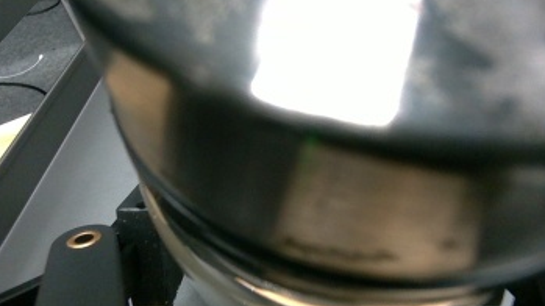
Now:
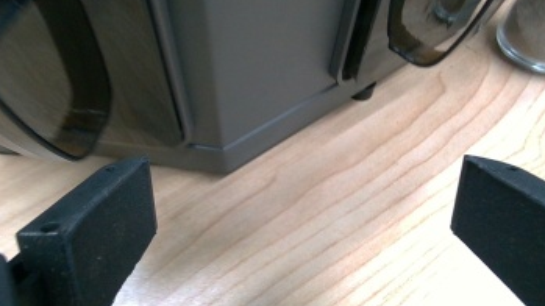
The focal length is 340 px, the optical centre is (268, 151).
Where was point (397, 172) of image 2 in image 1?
out of view
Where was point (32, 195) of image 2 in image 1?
out of view
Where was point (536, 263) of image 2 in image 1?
on the gripper
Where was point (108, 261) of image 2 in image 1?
on the gripper
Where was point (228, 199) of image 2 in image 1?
out of view
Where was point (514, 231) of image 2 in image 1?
on the gripper
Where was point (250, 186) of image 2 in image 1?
out of view
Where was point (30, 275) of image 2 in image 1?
on the gripper
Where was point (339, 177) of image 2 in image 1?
out of view
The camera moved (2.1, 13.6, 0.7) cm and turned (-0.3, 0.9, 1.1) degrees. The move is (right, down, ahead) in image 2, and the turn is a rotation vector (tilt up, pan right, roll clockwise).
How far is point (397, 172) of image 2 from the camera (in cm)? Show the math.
In image 1: out of view, so can't triangulate
Depth by eye ≈ 19.5 cm
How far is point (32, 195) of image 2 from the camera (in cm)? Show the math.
In image 1: out of view, so can't triangulate
Depth by eye ≈ 18.4 cm
